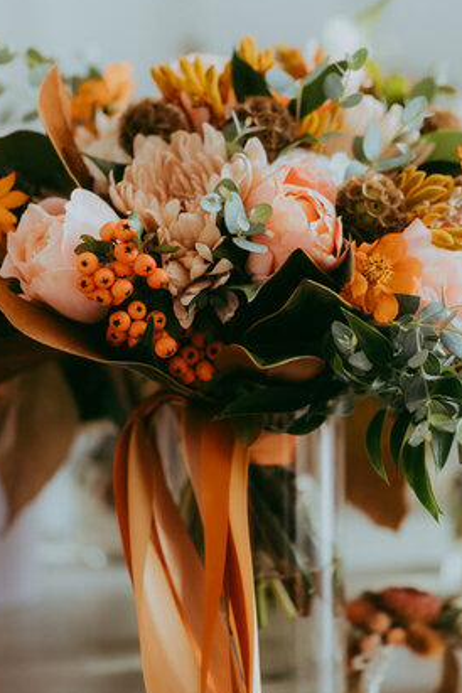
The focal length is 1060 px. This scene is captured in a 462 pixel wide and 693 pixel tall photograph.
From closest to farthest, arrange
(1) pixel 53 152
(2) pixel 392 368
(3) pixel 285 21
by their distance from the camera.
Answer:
(2) pixel 392 368 < (1) pixel 53 152 < (3) pixel 285 21

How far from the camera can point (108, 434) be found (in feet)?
4.06

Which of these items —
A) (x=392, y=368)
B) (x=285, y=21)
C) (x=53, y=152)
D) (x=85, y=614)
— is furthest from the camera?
(x=285, y=21)

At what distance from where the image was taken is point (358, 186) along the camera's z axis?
2.09ft

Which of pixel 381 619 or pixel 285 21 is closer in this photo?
pixel 381 619

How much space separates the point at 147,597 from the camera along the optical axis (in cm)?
65

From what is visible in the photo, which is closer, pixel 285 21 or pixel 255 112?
pixel 255 112

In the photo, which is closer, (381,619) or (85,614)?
(381,619)

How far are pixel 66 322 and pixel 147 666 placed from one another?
0.21 metres

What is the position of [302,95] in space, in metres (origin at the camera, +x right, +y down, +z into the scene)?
(0.05, -0.16, 0.68)

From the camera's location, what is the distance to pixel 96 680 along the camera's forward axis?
93 centimetres

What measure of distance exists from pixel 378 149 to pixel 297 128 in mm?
64

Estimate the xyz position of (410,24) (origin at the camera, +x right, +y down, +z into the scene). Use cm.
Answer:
(32, -57, 189)

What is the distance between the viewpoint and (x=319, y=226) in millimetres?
599

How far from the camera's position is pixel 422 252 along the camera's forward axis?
0.61 meters

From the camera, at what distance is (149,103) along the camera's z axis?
701 mm

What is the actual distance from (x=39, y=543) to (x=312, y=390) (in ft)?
2.06

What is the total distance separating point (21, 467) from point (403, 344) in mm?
416

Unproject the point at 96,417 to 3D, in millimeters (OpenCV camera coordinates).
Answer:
(-120, 63, 949)

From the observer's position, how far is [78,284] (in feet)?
1.92

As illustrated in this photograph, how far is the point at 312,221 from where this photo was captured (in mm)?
602

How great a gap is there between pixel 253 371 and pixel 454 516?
577mm

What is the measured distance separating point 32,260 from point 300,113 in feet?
0.69
